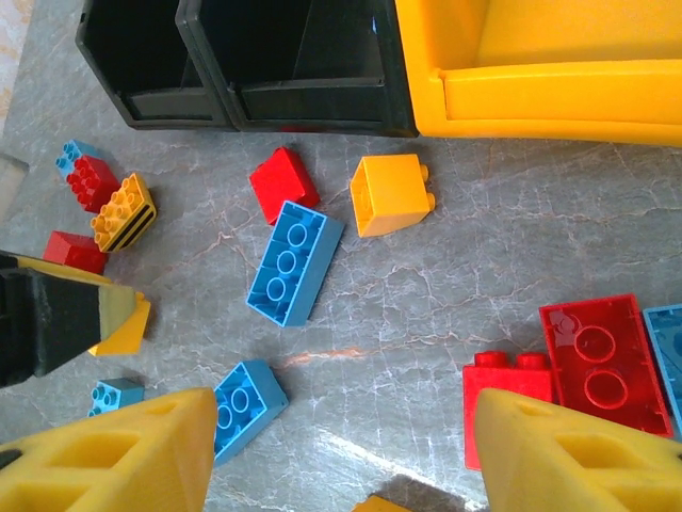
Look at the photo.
distance from camera to the spot at pixel column 660, row 148? Roughly is fine.
Answer:
Roughly 167 millimetres.
Could you estimate how far the spot at pixel column 499, row 493 is from the camera? Roughly is fine.
Answer:
Somewhere near 81 millimetres.
Does the spot at pixel column 6, row 309 sit beyond the 90 millimetres mark from the camera? Write 1 for yes and 0 for no.
Answer:
1
Let me know whether the spot at pixel column 459, row 357 is farther from the camera than 350 millimetres. Write 1 for yes and 0 for no.
Answer:
0
Does the spot at pixel column 50, row 403 lie beyond 200 millimetres of the camera? Write 1 for yes and 0 for no.
Answer:
1
